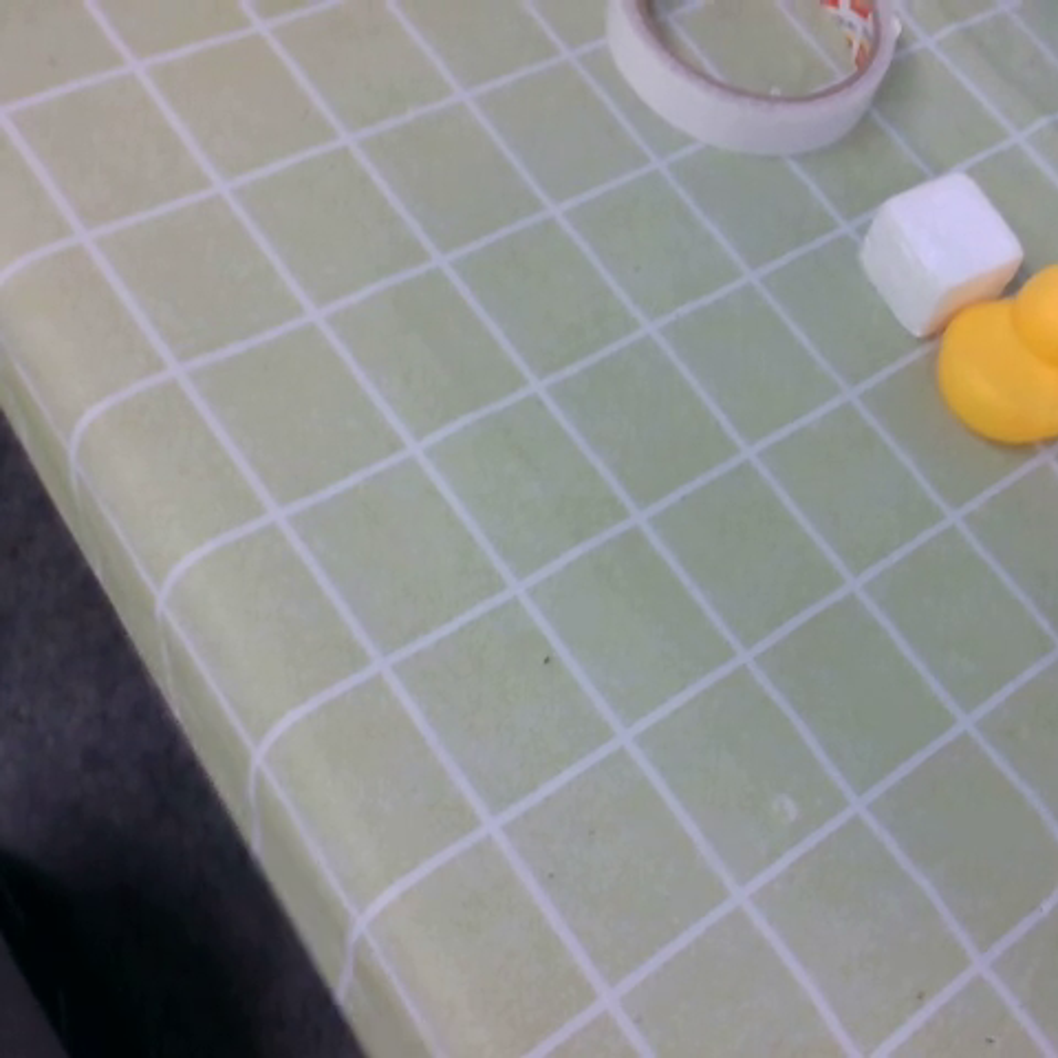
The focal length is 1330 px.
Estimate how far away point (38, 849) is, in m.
1.02
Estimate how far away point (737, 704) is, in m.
0.35
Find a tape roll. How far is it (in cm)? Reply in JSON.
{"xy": [732, 120], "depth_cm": 43.1}
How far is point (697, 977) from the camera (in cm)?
32.1
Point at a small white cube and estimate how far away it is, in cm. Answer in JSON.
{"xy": [942, 252], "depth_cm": 40.9}
